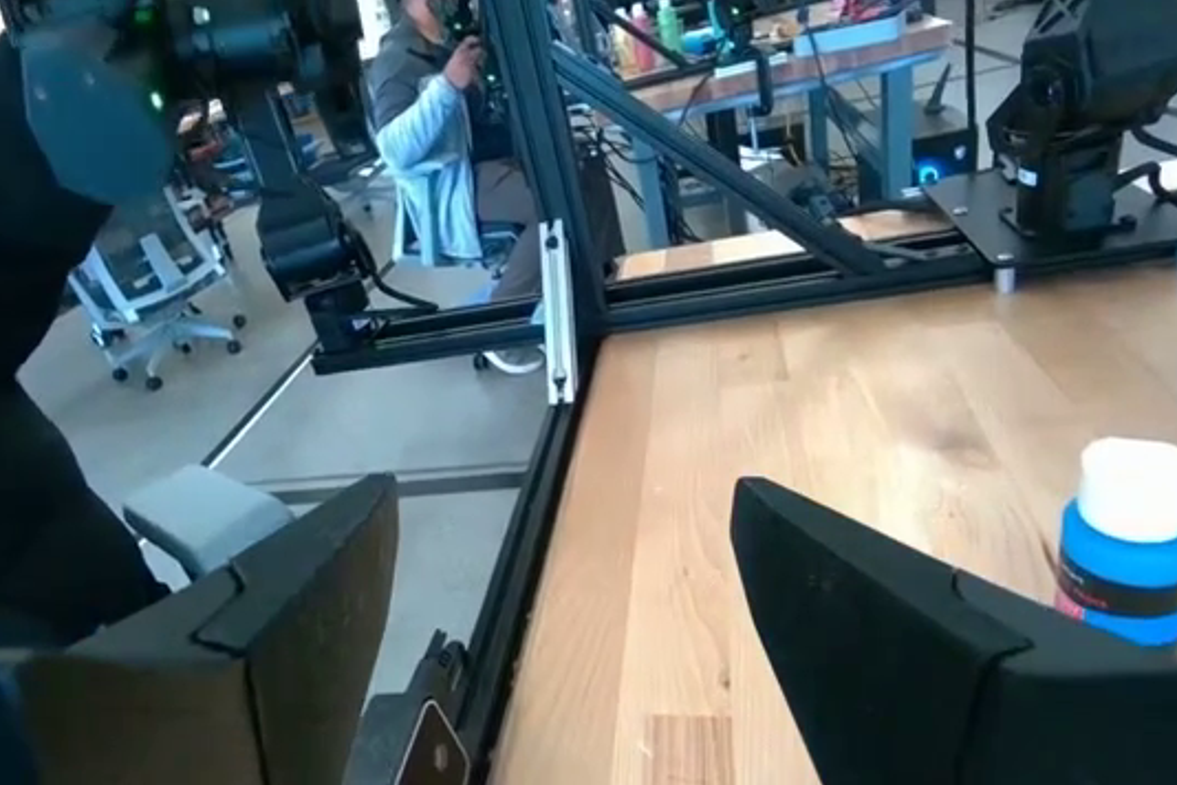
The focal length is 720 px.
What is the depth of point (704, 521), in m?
0.389
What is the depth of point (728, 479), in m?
0.415
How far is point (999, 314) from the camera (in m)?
0.487
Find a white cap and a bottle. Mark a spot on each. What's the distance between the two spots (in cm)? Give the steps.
White cap: pixel (1138, 470), depth ≈ 21.4 cm
Bottle: pixel (1134, 536), depth ≈ 21.7 cm
Gap in the image plane ≈ 2.1 cm
Depth gap = 21.7 − 21.4 = 0.3 cm
Distance = √(gap in the image plane² + depth gap²) = √(2.1² + 0.3²) = 2.1 cm
